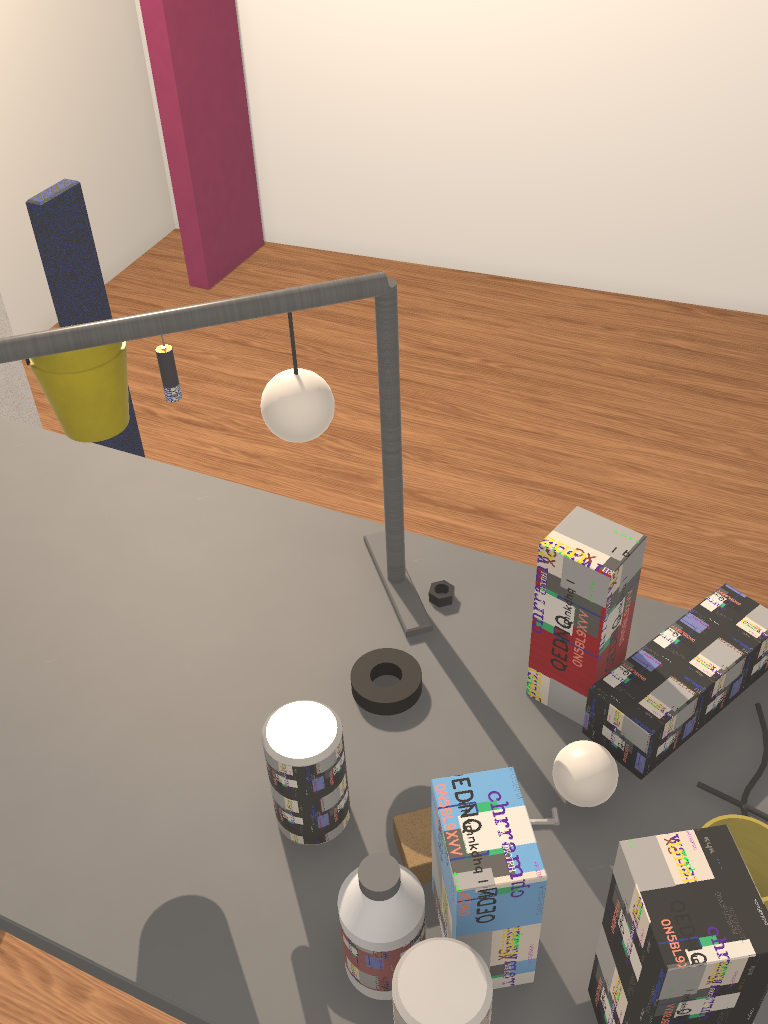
Can you estimate how wide the ball at <297, 405> actually is, in inches? Leave out the unit.
2.6

Can you estimate how wide the roll of tape actually is, in inches? Leave out the unit.
2.7

Give an estimate of the distance between the battery at <168, 373> and the ball at <297, 405>. Answer in inches. Leave out the unit.
4.5

What's the distance from my viewpoint to the roll of tape, in inches? Leave out the unit.
38.0

